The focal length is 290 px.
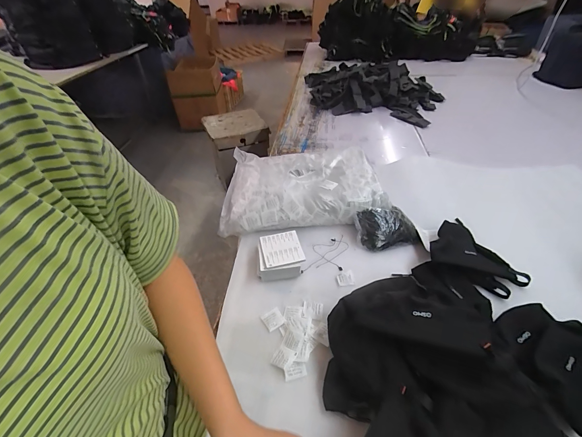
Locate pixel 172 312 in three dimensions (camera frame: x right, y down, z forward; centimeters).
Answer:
(-14.0, 11.1, 34.4)

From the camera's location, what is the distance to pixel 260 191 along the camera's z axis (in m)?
0.802

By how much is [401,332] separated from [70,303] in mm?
427

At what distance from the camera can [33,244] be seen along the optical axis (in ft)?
0.571

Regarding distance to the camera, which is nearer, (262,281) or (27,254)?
(27,254)

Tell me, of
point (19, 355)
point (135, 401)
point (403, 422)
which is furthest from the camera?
point (403, 422)

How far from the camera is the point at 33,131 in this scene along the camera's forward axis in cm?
18.1

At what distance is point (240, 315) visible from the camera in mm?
606

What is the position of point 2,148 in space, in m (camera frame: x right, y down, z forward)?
(-0.167, -0.041, 0.168)

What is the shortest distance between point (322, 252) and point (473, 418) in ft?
1.397

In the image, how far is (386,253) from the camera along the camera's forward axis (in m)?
0.726

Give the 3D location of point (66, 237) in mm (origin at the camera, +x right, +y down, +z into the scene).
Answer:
(-150, 13, 193)

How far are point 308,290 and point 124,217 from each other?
0.467 m

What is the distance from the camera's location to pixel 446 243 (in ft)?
2.173

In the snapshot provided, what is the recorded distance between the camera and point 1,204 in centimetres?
16.3

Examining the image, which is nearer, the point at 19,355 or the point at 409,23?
the point at 19,355

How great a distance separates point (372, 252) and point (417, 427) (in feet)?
1.347

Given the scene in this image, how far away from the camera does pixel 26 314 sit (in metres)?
0.167

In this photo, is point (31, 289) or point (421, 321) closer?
point (31, 289)

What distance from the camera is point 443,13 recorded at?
2.034 metres

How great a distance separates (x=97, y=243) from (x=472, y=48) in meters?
2.866

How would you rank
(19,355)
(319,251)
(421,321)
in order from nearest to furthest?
(19,355)
(421,321)
(319,251)

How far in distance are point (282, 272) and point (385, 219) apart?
0.953ft
